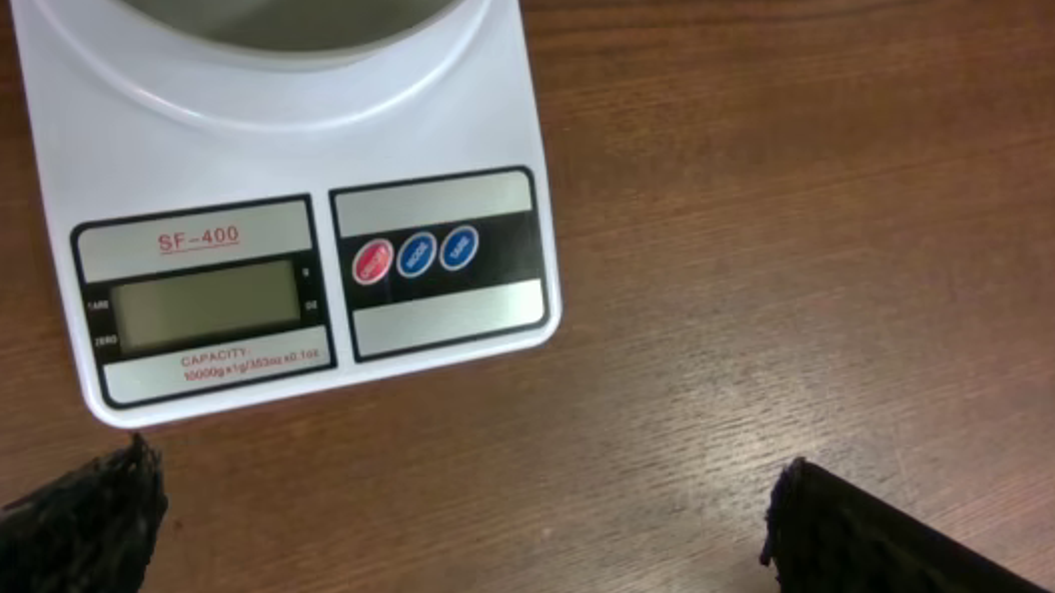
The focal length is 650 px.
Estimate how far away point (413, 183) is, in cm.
21.1
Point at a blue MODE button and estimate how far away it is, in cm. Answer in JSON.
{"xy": [461, 243], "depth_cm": 21.7}
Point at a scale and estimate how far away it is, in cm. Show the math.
Position in the image: (301, 209)
Edge pixels: (39, 168), (531, 85)
Size in the image = sqrt((531 - 39)^2 + (168 - 85)^2) = 499 px
True size: about 15.1 cm
Depth = focal length * true size / size in the image = 650 * 15.1 / 499 = 19.7 cm
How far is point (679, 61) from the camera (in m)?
0.264
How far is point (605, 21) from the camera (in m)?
0.256
